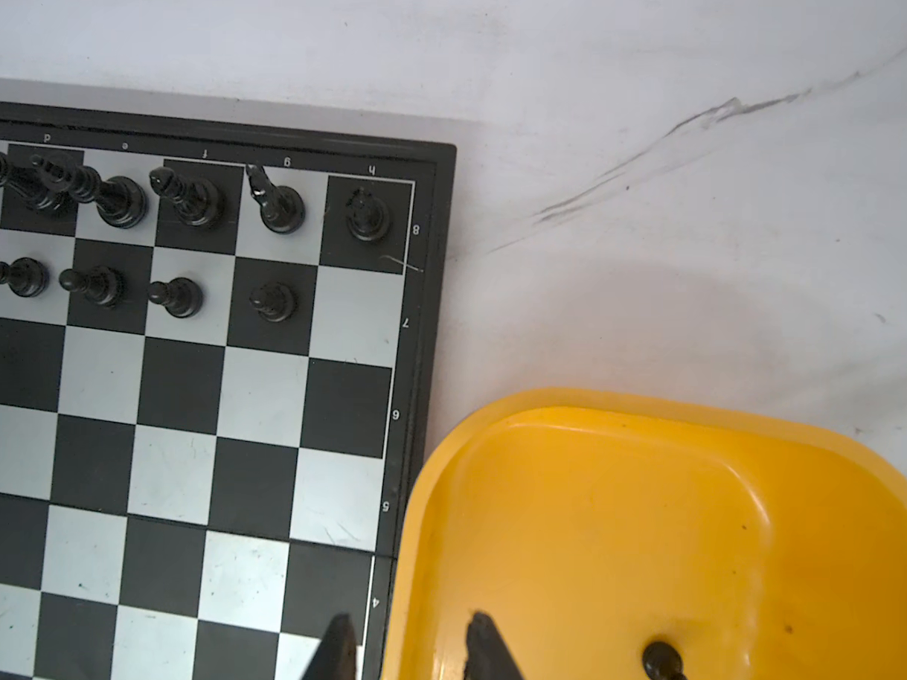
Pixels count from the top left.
Q1. Which border of the frame, left or right, lies furthest from the black-and-silver checked chessboard at 65,504?
A1. right

Q2. Swinging the camera to the left, is the yellow tray at 611,519 lost from view later or earlier than the middle of the current shot?
A2. earlier

